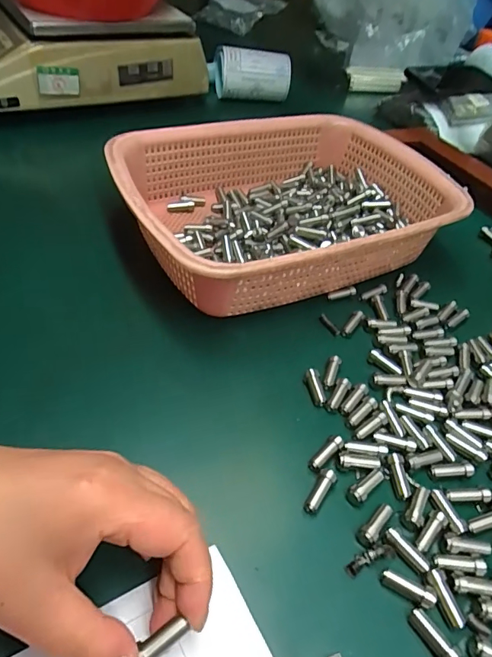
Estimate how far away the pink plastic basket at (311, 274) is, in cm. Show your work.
Endpoints: (139, 229), (468, 192)
Actual size ≈ 31.1 cm
Apparent size = sqrt((468 - 139)^2 + (229 - 192)^2) = 331 px
Focal length ≈ 460 px
Depth = focal length * actual size / apparent size = 460 * 31.1 / 331 = 43.2 cm
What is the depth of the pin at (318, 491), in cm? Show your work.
Endpoints: (333, 469), (306, 512)
Actual size ≈ 3.0 cm
Apparent size = sqrt((333 - 306)^2 + (512 - 469)^2) = 51 px
Depth = focal length * actual size / apparent size = 460 * 3.0 / 51 = 27.1 cm
